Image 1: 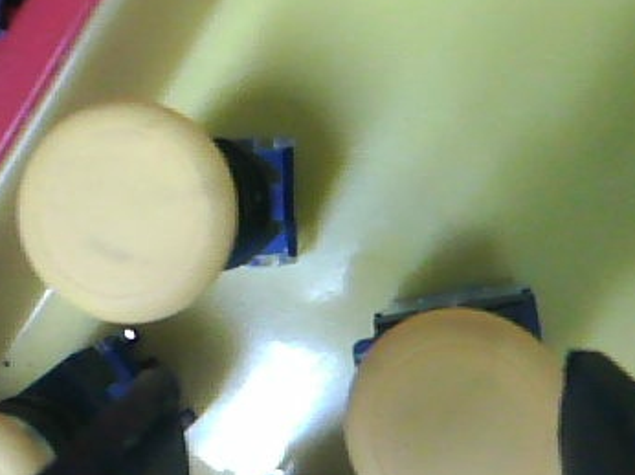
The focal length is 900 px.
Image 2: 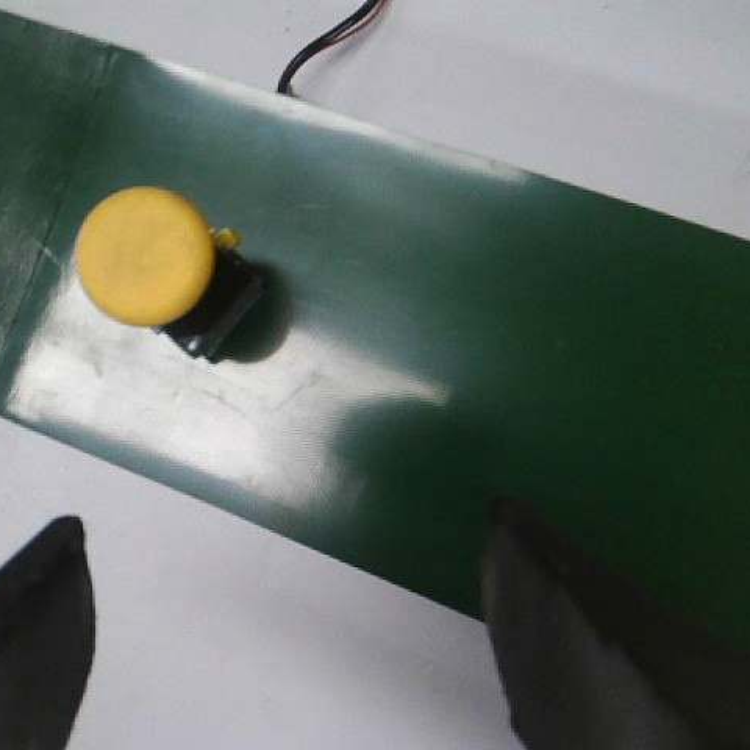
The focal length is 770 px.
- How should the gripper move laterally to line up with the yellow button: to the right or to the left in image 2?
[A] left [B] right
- [A]
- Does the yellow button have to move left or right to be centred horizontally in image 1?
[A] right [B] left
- [B]
